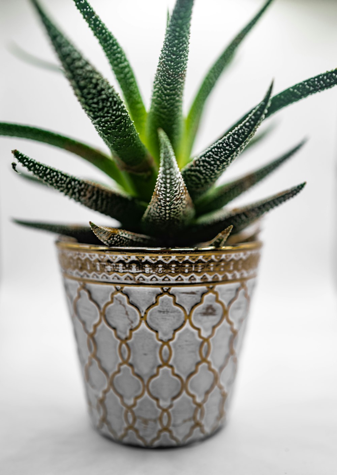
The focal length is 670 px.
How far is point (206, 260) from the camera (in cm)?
26.0
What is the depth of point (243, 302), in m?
0.282
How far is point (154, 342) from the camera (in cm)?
26.6
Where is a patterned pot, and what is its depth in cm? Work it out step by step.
Location: (159, 335)
Edge pixels: (156, 446), (160, 249)
Apparent size = √((160 − 156)² + (446 − 249)²) = 197 px
Real size ≈ 8.0 cm
Distance = focal length × real size / apparent size = 670 × 8.0 / 197 = 27.2 cm
